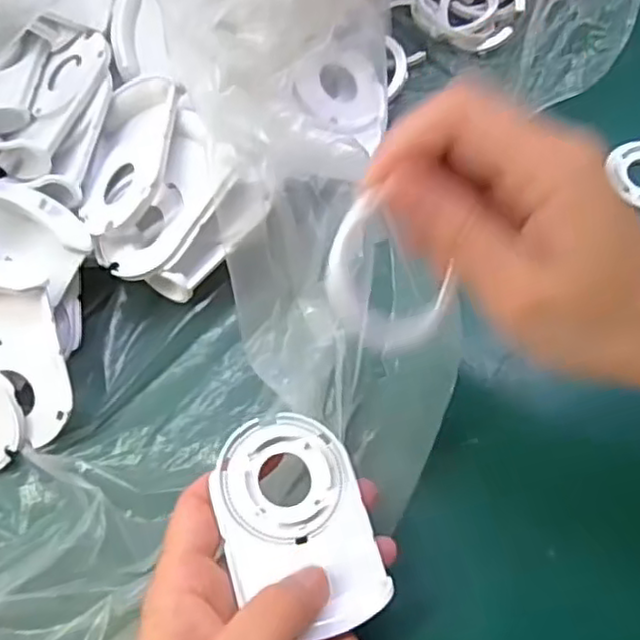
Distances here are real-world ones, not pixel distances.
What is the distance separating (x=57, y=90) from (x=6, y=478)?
20.4cm

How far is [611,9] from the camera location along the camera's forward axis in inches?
14.85

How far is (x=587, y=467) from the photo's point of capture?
30.5 centimetres

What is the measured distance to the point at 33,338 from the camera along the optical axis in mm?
305

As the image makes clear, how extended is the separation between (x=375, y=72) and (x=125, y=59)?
13.8 cm

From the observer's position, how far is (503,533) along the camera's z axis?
29.7 centimetres

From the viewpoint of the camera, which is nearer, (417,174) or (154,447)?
(417,174)

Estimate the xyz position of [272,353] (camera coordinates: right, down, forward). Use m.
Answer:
(-0.024, 0.017, 0.342)

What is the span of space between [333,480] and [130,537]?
0.097 m

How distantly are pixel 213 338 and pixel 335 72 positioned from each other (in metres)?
0.169

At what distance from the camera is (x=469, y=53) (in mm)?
422

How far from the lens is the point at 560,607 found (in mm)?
285

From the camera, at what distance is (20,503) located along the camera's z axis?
0.318 meters

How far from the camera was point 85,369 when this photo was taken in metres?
0.343

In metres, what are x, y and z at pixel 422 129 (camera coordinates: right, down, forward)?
(0.032, -0.059, 0.217)

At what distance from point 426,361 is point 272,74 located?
148mm

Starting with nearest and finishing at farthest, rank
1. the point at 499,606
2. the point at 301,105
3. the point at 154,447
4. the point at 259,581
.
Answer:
the point at 259,581
the point at 499,606
the point at 154,447
the point at 301,105

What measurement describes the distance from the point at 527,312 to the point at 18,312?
217 mm

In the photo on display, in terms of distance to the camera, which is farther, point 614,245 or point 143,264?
point 143,264

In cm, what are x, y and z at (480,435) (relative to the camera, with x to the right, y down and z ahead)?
(7.4, 5.4, 31.5)

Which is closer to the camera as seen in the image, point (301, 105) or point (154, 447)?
point (154, 447)

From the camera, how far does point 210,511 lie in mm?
255

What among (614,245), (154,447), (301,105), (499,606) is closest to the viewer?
(614,245)
